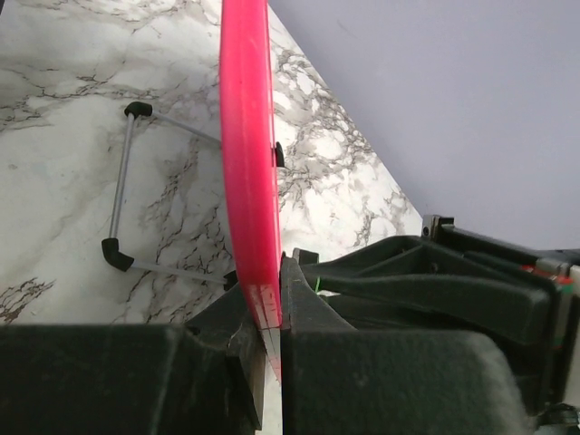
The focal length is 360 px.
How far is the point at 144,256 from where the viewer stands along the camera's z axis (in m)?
0.263

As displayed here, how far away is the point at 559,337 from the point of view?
0.144m

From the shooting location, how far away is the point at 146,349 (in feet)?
0.112

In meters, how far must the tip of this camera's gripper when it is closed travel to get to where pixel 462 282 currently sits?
0.084

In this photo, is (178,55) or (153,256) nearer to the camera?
(153,256)

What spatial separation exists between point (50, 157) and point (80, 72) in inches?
3.65

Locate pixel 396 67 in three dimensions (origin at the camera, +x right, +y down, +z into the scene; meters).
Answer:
(0.180, -0.266, 0.608)

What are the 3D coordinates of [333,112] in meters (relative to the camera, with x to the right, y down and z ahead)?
(0.070, -0.187, 0.609)

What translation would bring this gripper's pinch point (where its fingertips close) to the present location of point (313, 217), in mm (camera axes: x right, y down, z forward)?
(32, -24, 285)

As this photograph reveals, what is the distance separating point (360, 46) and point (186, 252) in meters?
0.508

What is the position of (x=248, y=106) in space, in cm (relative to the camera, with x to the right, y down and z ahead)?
(-0.8, -2.0, 6.1)

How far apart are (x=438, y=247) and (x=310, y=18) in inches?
22.59

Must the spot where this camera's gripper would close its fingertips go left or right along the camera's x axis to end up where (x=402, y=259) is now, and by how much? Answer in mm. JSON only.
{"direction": "right", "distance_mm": 70}

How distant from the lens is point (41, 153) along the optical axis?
243 millimetres

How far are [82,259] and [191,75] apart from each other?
0.245 meters

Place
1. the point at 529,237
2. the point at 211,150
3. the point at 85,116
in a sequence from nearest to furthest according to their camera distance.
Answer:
the point at 85,116 < the point at 211,150 < the point at 529,237

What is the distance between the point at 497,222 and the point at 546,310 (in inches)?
23.77

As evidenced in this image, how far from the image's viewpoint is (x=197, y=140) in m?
0.352

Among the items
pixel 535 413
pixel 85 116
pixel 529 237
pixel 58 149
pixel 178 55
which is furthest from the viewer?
pixel 529 237

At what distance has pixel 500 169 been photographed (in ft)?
2.042

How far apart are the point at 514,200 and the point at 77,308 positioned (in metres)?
0.687

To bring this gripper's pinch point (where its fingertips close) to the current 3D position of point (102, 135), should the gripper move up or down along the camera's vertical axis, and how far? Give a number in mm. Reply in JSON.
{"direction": "up", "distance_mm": 88}

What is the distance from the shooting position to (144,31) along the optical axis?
1.207 ft

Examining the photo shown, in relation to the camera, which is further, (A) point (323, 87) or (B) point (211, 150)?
(A) point (323, 87)

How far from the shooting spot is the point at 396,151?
679mm

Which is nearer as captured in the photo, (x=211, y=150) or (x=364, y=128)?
(x=211, y=150)

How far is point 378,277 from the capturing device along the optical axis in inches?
7.44
